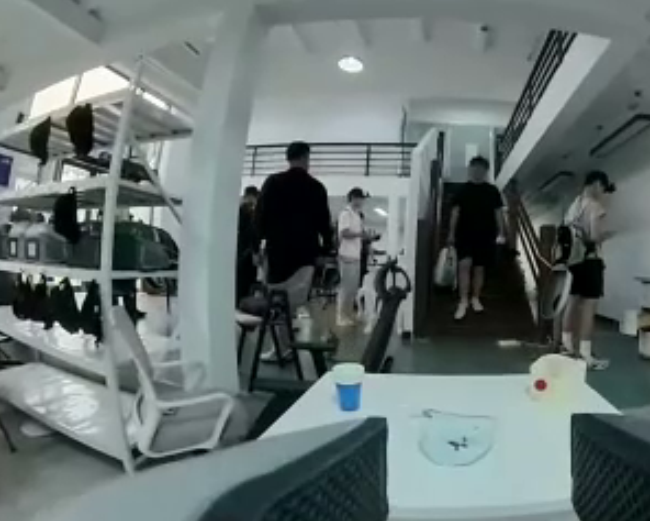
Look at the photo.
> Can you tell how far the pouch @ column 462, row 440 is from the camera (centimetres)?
It's roughly 49.5 centimetres from the lens.
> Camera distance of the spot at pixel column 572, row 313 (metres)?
Roughly 2.093 metres from the viewpoint.
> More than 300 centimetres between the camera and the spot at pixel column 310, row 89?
yes
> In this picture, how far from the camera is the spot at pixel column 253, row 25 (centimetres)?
Maybe 190.3 centimetres.
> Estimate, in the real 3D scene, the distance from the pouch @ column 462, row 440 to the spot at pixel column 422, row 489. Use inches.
approx 4.3 inches
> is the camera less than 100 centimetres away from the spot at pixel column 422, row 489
yes
